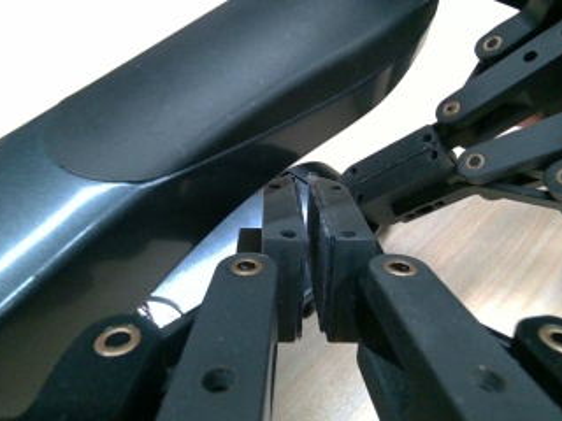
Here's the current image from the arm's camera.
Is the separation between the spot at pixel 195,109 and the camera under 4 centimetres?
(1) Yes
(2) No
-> (2)
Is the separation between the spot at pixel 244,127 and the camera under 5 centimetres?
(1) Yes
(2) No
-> (2)
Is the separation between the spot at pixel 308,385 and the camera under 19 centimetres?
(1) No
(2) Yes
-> (2)
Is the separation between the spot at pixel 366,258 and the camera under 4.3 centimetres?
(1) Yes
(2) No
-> (2)
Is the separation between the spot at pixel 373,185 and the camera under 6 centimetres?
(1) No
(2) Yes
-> (1)
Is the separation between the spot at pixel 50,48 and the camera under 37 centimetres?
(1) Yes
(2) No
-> (1)
